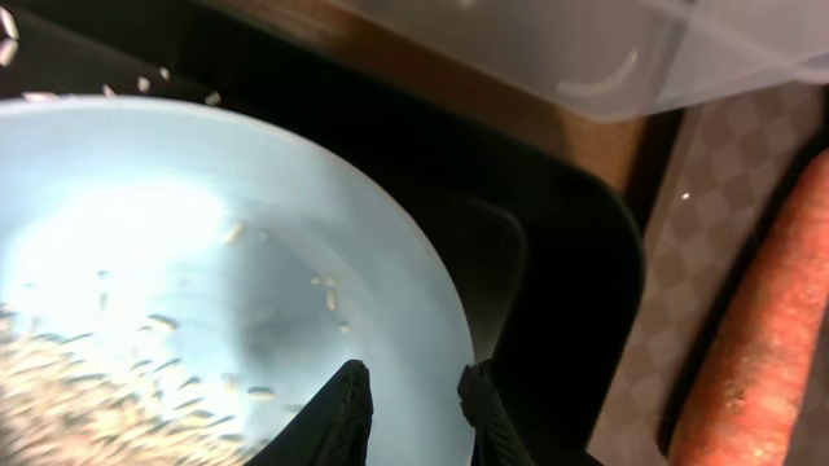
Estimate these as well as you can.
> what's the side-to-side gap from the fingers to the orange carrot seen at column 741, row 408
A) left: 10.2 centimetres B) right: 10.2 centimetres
B
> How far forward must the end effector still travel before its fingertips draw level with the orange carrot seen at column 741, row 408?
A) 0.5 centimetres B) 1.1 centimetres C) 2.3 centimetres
C
